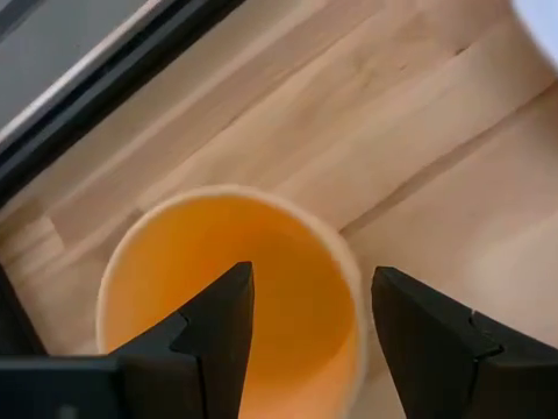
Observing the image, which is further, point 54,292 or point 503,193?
point 54,292

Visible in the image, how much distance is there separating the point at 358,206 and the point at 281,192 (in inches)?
1.74

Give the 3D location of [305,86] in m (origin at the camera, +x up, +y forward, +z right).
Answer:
(0.071, 0.219, 0.015)

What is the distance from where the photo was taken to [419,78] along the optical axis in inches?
8.08

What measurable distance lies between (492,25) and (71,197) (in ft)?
0.890

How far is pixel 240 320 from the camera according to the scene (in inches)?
3.30

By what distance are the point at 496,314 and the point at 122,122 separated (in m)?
0.244

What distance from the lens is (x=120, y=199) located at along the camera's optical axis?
24.1 centimetres

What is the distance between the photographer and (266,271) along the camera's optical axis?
0.210 m

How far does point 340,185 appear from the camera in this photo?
0.211 m

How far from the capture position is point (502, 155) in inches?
7.62

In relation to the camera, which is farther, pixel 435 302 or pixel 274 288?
pixel 274 288

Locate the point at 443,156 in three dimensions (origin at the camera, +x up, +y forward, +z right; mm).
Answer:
(28, 200, 88)

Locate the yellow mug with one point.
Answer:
[297, 300]

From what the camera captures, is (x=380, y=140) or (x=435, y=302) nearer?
(x=435, y=302)

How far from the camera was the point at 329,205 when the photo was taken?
8.33 inches

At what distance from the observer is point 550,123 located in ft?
0.622

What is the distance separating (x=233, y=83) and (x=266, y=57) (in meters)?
0.025
